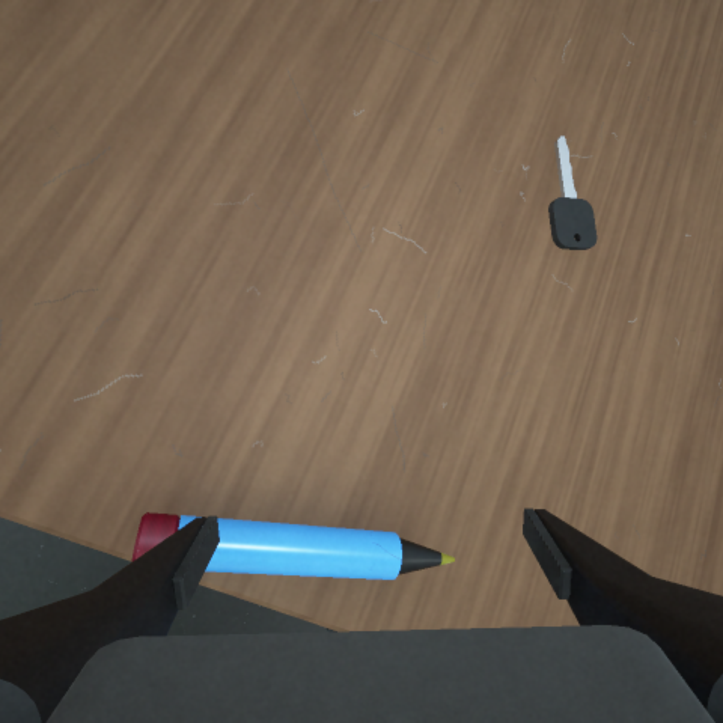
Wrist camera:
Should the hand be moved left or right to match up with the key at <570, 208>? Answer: Right.
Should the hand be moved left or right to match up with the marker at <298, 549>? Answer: Left.
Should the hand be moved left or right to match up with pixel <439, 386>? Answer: Right.
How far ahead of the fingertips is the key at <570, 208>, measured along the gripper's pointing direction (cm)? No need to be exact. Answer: 13 cm.
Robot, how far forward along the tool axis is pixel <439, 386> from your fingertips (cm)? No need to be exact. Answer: 8 cm.
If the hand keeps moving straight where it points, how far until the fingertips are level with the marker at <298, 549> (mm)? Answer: 32 mm.
